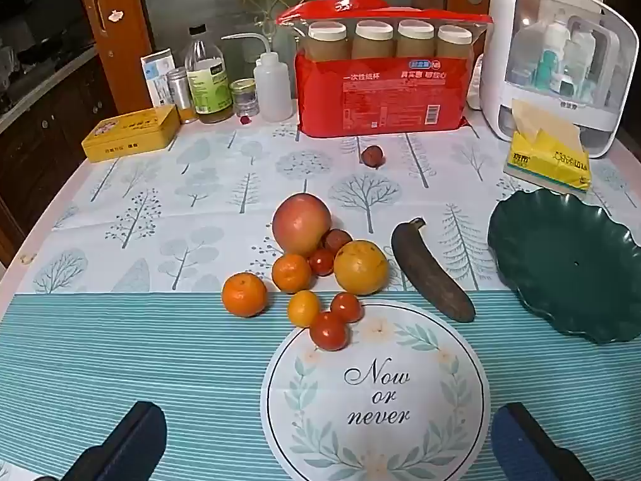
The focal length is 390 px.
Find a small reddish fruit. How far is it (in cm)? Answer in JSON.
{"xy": [328, 330], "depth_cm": 34.8}
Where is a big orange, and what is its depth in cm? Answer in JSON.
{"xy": [244, 293], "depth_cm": 37.0}
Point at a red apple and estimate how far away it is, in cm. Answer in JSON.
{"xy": [300, 225], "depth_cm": 39.7}
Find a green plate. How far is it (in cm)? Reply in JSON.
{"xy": [577, 268], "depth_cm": 39.9}
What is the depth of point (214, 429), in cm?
31.8
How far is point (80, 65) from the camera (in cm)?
139.5
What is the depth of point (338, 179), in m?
0.531
